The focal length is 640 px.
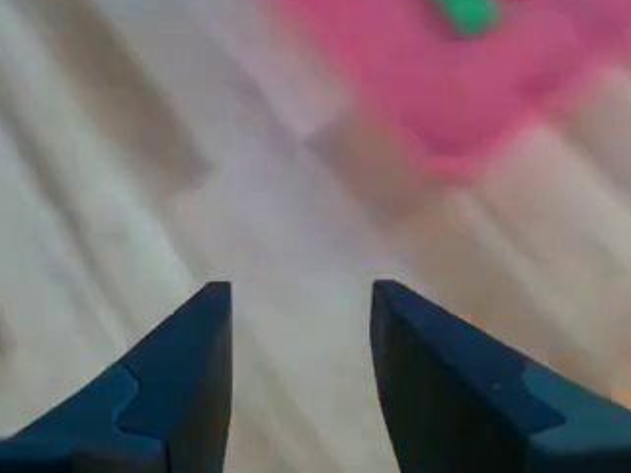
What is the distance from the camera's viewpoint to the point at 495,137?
0.306 metres

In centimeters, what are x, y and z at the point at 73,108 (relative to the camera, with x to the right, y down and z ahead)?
(-13.9, -7.3, 34.8)

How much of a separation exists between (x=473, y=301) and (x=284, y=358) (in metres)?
0.090

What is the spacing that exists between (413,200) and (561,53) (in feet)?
0.324

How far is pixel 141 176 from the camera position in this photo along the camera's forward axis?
0.332 metres

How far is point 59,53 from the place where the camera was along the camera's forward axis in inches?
14.06

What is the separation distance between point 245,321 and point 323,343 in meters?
0.039

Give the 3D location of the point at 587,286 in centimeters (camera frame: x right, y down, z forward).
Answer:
(11.6, 2.1, 28.8)

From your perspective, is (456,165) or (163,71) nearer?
(456,165)

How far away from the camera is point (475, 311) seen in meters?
0.293

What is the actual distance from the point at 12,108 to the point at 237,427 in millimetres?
224

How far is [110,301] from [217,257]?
62 millimetres

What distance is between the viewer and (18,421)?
0.315m

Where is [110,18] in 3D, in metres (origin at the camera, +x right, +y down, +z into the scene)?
(-0.121, -0.128, 0.356)

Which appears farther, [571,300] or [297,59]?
[297,59]

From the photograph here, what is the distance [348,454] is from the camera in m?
0.289

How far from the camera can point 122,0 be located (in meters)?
0.357

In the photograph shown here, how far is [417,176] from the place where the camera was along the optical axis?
309 millimetres

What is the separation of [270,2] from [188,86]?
65 mm

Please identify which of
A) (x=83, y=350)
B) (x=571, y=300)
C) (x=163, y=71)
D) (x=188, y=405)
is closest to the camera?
(x=188, y=405)

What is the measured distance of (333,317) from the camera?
302 mm

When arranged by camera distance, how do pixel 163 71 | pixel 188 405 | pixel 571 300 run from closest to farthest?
pixel 188 405 < pixel 571 300 < pixel 163 71

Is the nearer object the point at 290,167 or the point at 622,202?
the point at 622,202
